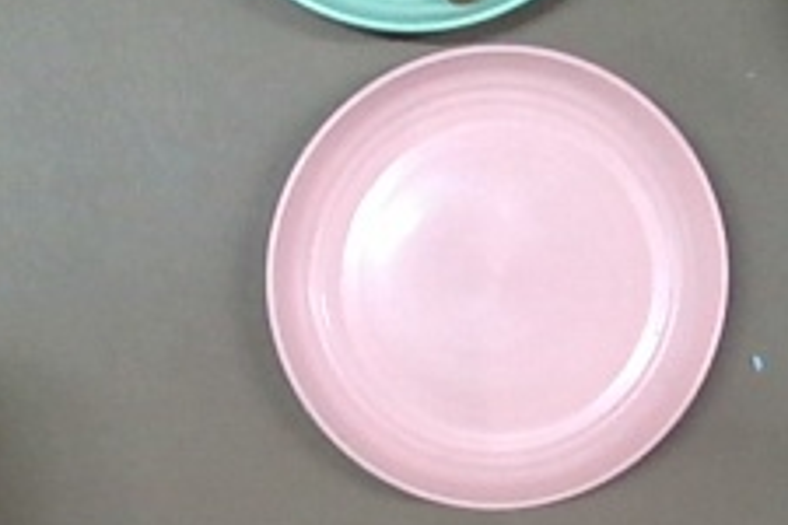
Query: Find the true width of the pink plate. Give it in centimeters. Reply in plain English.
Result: To fit around the pink plate, the fingers should spread 20.3 cm.
